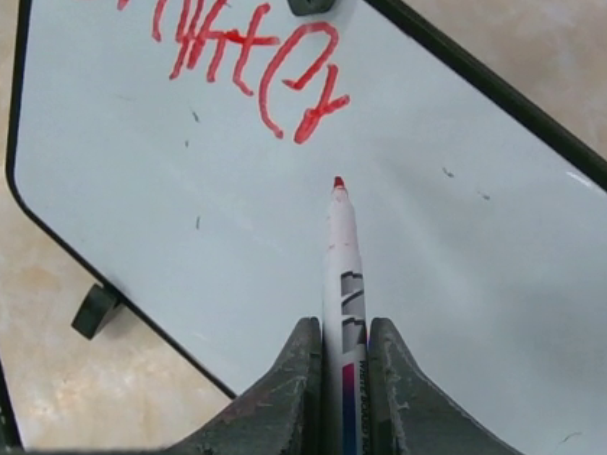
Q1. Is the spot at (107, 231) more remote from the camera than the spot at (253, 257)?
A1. Yep.

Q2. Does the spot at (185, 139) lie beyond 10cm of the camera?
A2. Yep.

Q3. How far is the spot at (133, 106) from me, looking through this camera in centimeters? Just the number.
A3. 25.6

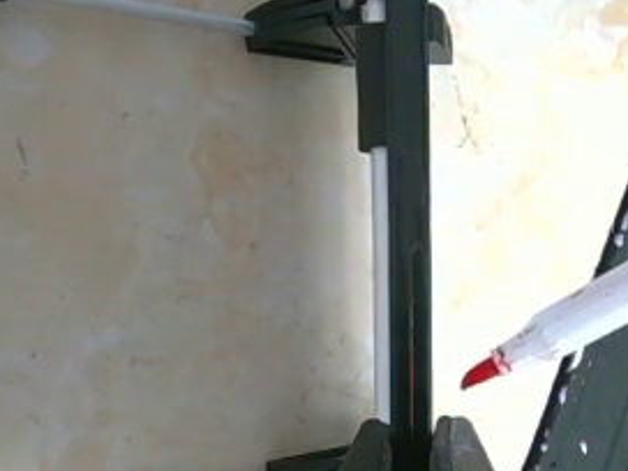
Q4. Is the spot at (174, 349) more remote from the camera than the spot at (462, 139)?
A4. Nope.

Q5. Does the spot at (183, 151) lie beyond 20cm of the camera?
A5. Yep.

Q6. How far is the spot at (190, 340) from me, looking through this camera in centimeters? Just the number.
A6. 31.8

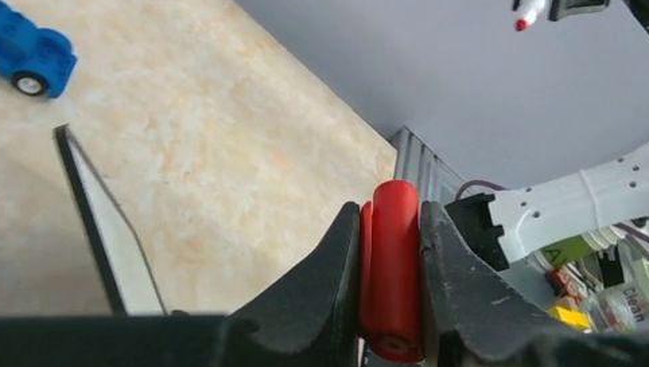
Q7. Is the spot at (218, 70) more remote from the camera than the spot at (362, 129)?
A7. Nope.

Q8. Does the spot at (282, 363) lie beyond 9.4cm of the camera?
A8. Nope.

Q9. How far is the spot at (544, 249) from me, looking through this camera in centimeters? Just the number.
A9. 100.6

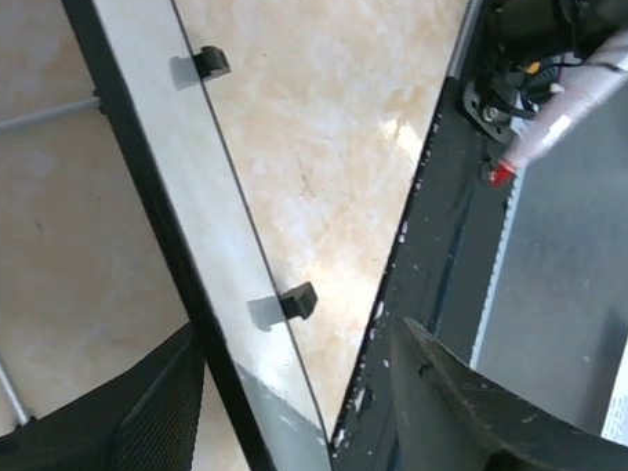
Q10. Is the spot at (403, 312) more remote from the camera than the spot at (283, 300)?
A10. Yep.

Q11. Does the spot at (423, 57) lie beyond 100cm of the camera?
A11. Nope.

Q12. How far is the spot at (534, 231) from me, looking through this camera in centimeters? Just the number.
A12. 57.5

